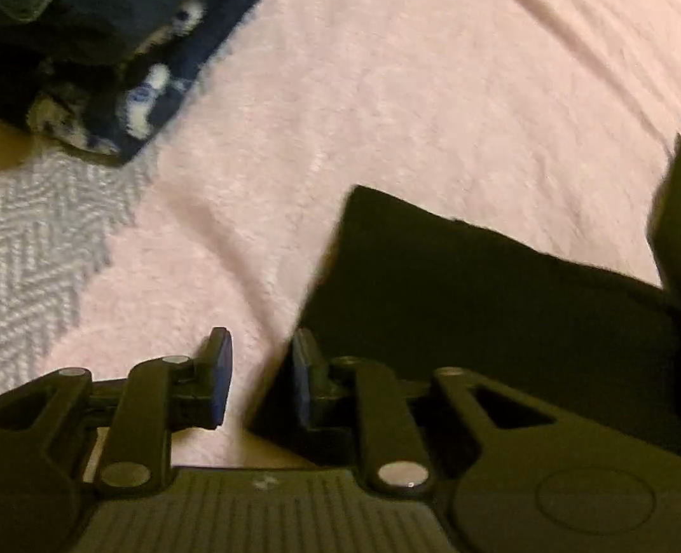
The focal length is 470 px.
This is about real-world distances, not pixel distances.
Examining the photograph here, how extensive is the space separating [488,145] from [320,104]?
9.2cm

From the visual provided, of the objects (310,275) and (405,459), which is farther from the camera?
(310,275)

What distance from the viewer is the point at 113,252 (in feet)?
0.549

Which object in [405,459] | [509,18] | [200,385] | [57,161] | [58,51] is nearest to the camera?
[405,459]

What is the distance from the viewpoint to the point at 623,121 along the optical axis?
278 mm

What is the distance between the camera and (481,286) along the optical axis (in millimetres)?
198

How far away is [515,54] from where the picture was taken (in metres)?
0.269

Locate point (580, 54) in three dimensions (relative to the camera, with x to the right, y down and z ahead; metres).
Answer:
(0.183, -0.155, 0.290)

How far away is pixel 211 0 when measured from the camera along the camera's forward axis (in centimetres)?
19.2

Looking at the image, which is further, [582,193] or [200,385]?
[582,193]

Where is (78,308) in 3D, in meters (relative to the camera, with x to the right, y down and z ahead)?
(-0.094, 0.013, 0.153)

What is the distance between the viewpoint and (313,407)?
101mm

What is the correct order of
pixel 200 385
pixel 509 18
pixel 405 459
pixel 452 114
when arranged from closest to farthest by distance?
pixel 405 459 → pixel 200 385 → pixel 452 114 → pixel 509 18

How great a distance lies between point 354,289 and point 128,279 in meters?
0.088

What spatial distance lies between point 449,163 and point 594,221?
0.095 m

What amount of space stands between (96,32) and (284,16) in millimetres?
126

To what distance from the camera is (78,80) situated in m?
0.160

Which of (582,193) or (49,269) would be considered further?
(582,193)

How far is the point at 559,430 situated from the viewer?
7.3cm

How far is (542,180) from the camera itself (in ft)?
0.786

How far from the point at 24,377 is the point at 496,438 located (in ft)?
0.486

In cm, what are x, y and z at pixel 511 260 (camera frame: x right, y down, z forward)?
(7.8, -0.6, 20.5)

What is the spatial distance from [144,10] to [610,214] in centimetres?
26.0
